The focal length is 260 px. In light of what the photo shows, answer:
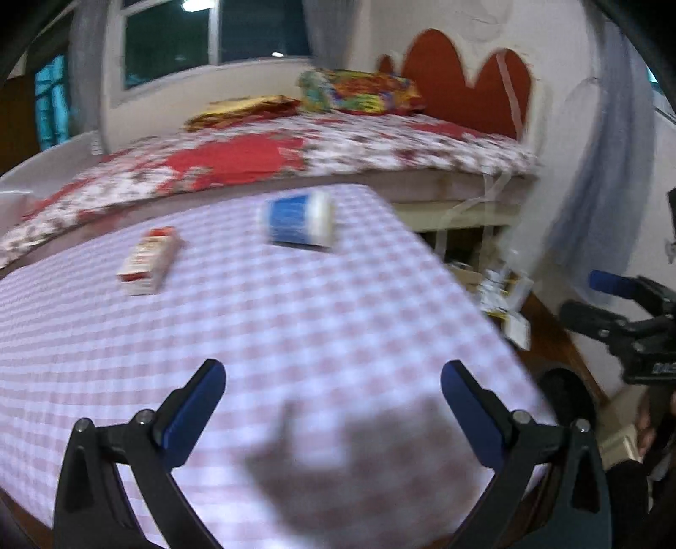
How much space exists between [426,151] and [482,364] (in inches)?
20.56

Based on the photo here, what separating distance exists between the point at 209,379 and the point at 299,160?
0.480 m

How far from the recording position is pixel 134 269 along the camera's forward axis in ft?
0.810

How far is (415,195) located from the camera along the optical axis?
0.598 meters

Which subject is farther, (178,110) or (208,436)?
(178,110)

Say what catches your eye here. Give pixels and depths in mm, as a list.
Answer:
- checked tablecloth (295, 320): 238 mm

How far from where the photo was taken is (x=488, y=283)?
34.92 inches

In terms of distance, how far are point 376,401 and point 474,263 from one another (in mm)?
929

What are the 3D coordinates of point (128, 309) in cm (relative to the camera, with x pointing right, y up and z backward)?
(-24.8, -2.6, -24.6)

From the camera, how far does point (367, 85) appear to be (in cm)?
102.5

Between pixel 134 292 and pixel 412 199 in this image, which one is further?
pixel 412 199

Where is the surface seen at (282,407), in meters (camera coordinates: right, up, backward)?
(-0.036, -0.089, -0.177)

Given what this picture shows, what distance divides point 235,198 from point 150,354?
1.119 ft

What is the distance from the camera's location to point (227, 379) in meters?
0.193

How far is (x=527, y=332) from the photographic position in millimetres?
718

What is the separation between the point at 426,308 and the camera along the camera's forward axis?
0.244m

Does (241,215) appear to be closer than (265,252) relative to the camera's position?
No

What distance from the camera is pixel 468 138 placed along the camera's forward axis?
1.916 ft
